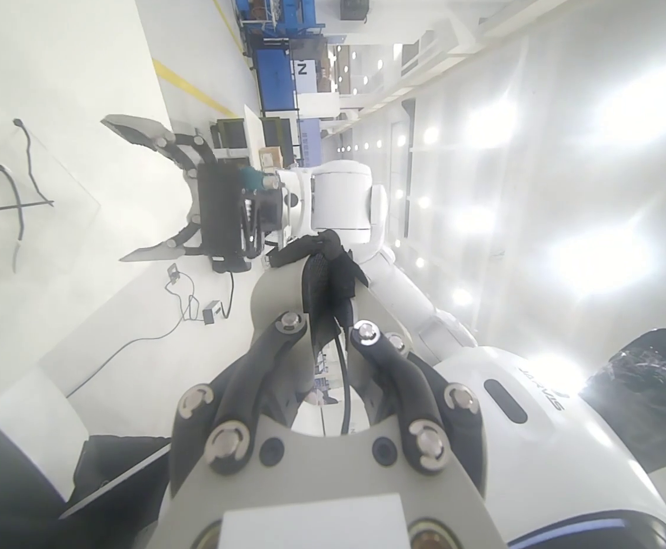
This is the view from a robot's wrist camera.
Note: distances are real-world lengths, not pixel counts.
- Please compute the straight-line distance between the point at (156,361) and the point at (140,308). Use a full sentence.
- The straight-line distance between the point at (156,361) and the point at (140,308) is 0.3 meters.
- Say whether the point at (382,30) sits closer to the lens than the point at (140,308) does. True or false?
- False
- dist the point at (382,30) to the point at (393,122)? Use a full sentence.
- The distance of the point at (382,30) from the point at (393,122) is about 1.9 meters.
- Depth to the point at (636,496), please. Use a full sentence.
- The scene depth at the point at (636,496) is 0.3 meters.
- What distance is the point at (503,192) from the camera at? Use a full sentence.
- From the lens, the point at (503,192) is about 4.3 meters away.
